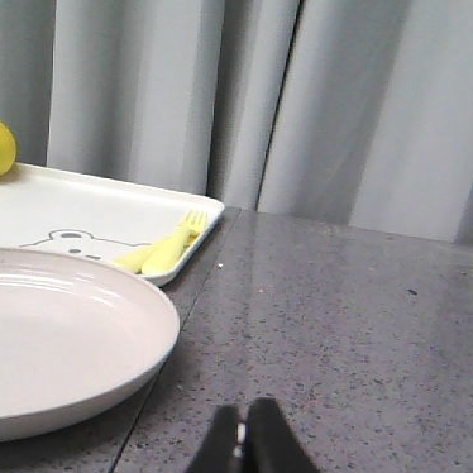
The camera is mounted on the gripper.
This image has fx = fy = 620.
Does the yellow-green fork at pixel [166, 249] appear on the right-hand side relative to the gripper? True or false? False
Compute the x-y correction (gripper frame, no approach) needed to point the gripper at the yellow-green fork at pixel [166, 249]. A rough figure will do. Left 6 centimetres, then down 8 centimetres.
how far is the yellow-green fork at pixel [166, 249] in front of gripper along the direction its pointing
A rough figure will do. 37 centimetres.
